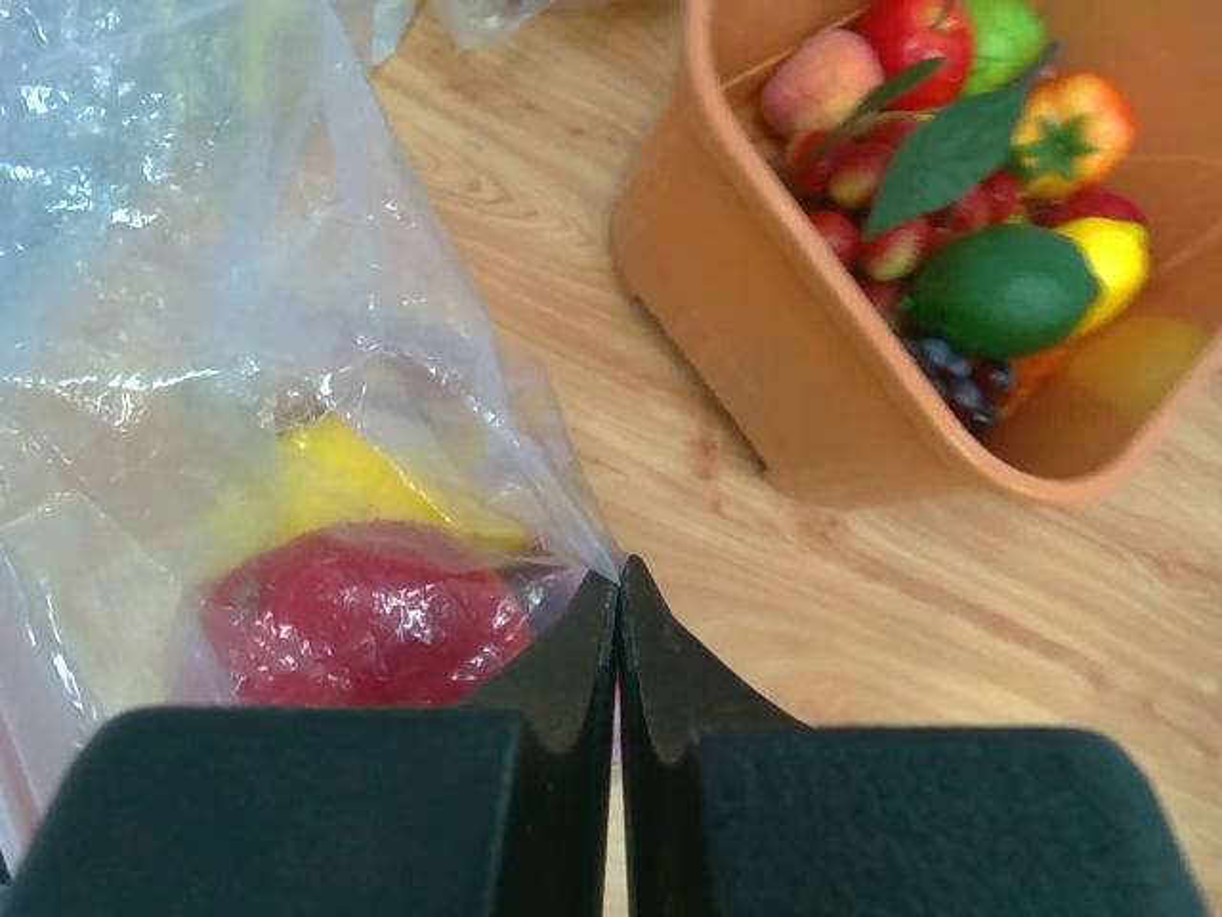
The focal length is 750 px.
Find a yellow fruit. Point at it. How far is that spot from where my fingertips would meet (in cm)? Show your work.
Where the fingertips would meet: at (618, 566), depth ≈ 14.9 cm
Yellow fruit: at (1114, 247), depth ≈ 43.0 cm
Forward = object depth - fingertip depth = 43.0 - 14.9 = 28.1 cm
Right of the fingertips ≈ 28.8 cm
Down from the fingertips ≈ -14.7 cm
Distance = sqrt(forward^2 + right^2 + down^2) = sqrt(28.1^2 + 28.8^2 + (-14.7)^2) = 42.8 cm
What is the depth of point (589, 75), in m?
0.461
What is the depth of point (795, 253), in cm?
28.1
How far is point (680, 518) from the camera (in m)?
0.421
